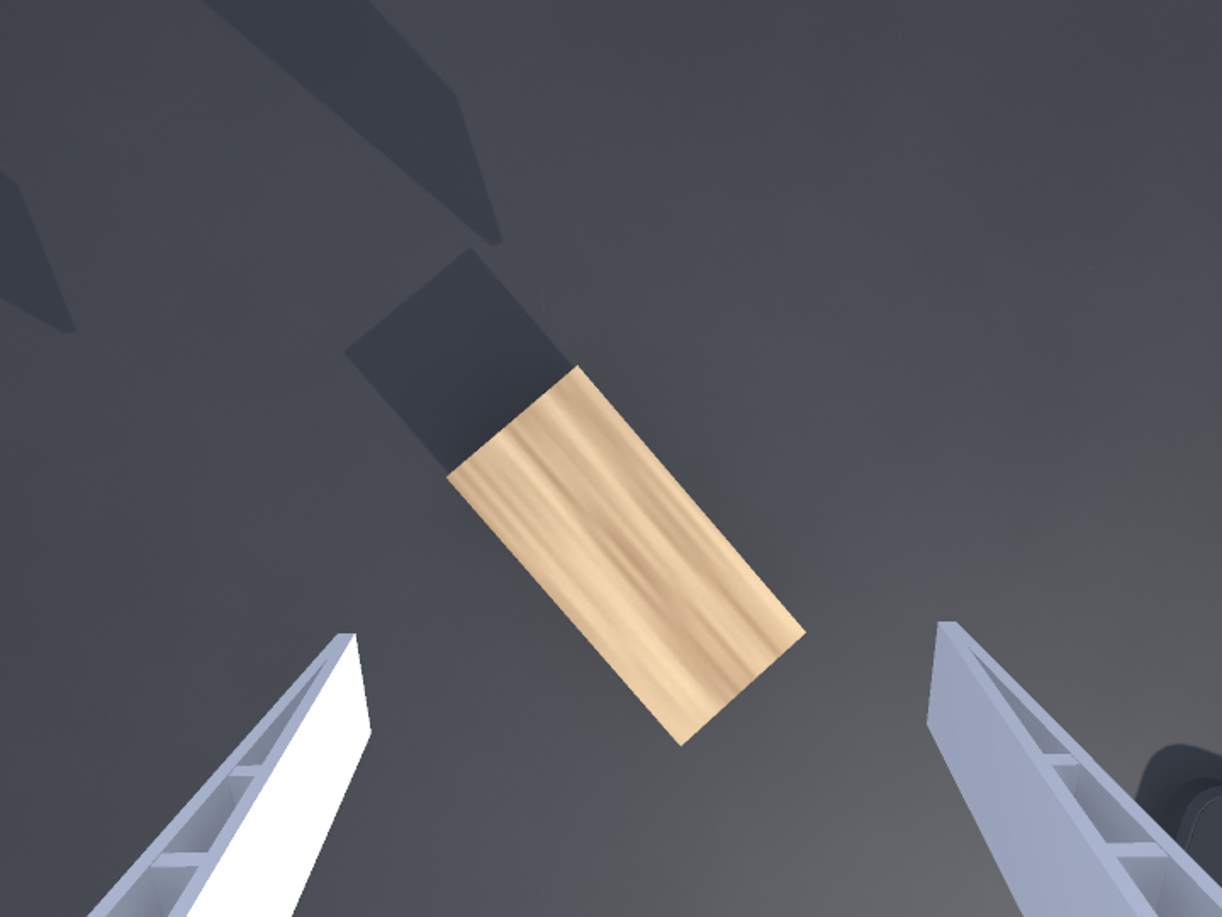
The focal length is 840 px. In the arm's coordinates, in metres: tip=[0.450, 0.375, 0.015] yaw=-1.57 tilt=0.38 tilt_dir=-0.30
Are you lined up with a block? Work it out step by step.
Block: at (627, 554)
Going straight down, the gripper lands at: (619, 630)
Error right in the picture ≈ 0.002 m
Error up in the picture ≈ 0.014 m
Picture right, in the arm's axes = (cos(yaw), sin(yaw)) = (cos(-1.57), sin(-1.57)) = (0.001, -1.000)
Picture up, in the arm's axes = (-sin(yaw), cos(yaw)) = (1.000, 0.001)
Move = error right · picture right + error up · picture up = 0.002 · (0.001, -1.000) + 0.014 · (1.000, 0.001) = (0.014, -0.002) m
Target = tip + move = (0.450, 0.375) + (0.014, -0.002) = (0.464, 0.373) m
Distance to move = √(0.014² + (-0.002)²) = 0.014 m
Lined up (within 0.02 m)? 0.014 < 0.02, so yes
